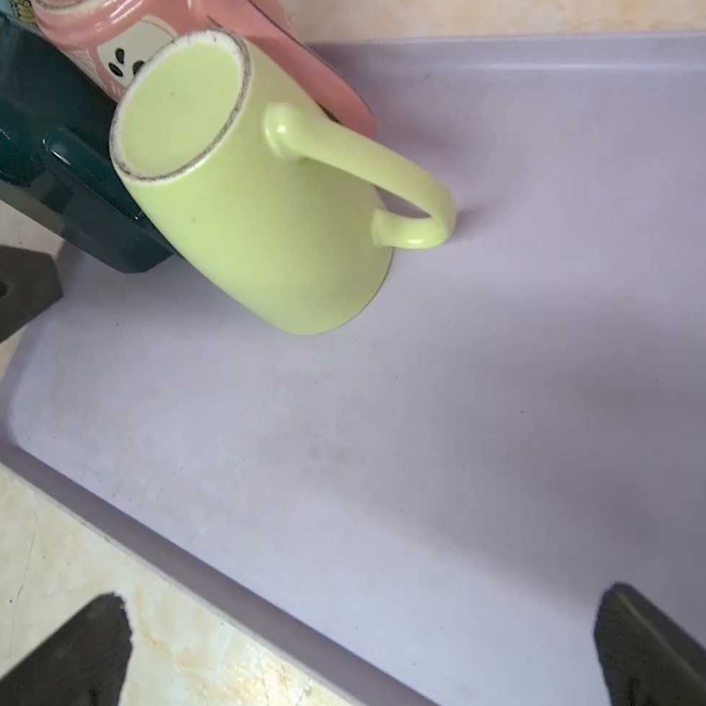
With respect to the tray at pixel (402,483), is the light green mug on the right or the left as seen in the photo?
(a) left (b) right
a
Fingers open to 3 centimeters. Is the light green mug narrow enough for them?
(a) No (b) Yes
a
Up or down in the image: which way must the handle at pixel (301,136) move to reach the tray at pixel (402,483)?
(a) down (b) up
a
